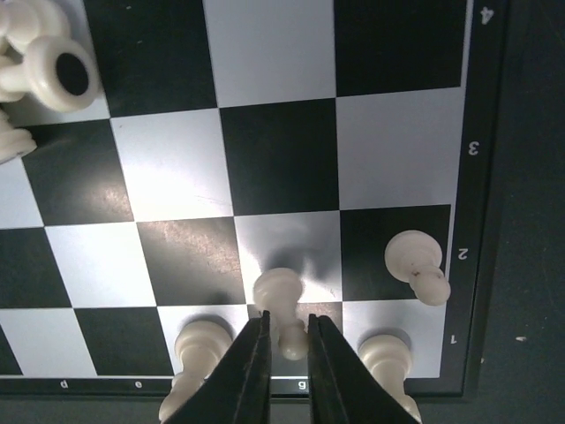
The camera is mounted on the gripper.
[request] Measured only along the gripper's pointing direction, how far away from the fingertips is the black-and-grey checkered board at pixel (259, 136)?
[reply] Looks like 0.9 in.
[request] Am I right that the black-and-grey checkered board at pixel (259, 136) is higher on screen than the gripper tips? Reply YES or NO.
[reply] YES.
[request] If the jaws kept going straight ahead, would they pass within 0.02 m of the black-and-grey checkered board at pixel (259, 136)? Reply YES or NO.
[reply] NO
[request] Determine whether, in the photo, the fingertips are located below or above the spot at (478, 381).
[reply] In the photo, the fingertips are above the spot at (478, 381).
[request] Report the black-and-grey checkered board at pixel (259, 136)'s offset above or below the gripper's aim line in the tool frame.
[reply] It's 1.9 in up in the gripper's frame.
